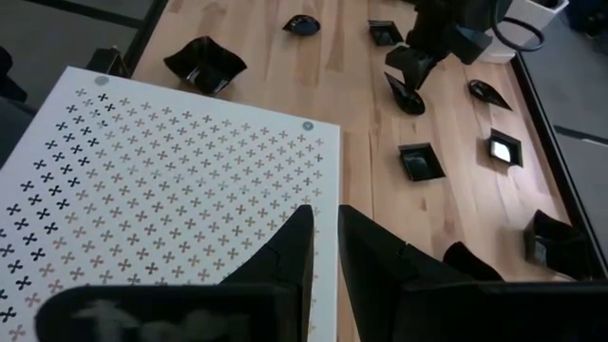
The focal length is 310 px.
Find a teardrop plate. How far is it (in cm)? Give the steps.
Position in the image: (409, 100)
Edges: (386, 79), (421, 113)
Size in pixels = √((421 − 386)² + (113 − 79)²) = 49 px
Physical size ≈ 8.6 cm
Depth = focal length × physical size ÷ size in pixels = 310 × 8.6 ÷ 49 = 54.4 cm
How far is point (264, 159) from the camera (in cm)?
24.9
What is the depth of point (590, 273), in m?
0.429
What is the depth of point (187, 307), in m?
0.035
